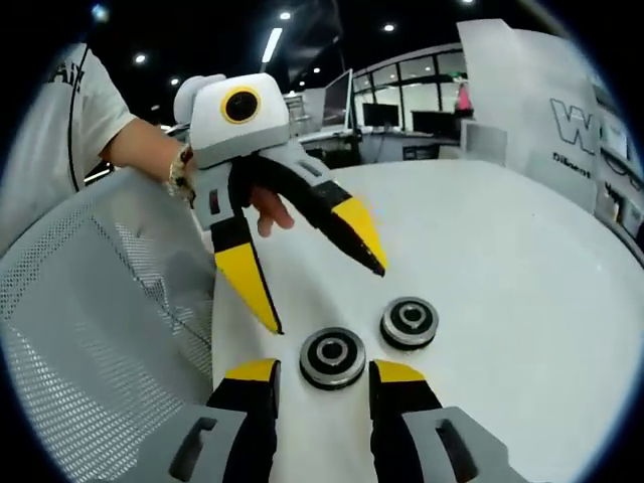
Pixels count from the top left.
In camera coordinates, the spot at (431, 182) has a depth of 44.6 cm.
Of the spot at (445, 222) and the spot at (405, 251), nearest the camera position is the spot at (405, 251).
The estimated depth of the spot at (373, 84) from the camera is 325.2 cm.
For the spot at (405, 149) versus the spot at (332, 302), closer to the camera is the spot at (332, 302).
